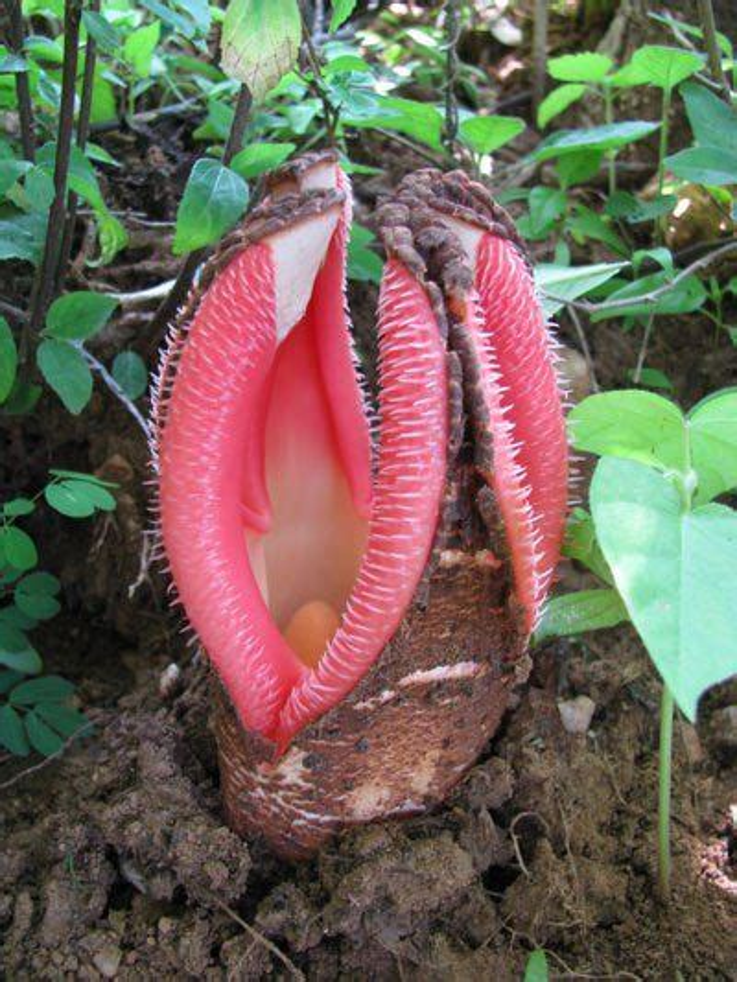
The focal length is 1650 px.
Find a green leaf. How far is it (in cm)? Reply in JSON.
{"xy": [592, 139], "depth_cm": 49.7}
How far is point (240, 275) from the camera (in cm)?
36.1
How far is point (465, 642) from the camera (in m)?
0.372
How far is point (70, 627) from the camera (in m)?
0.537
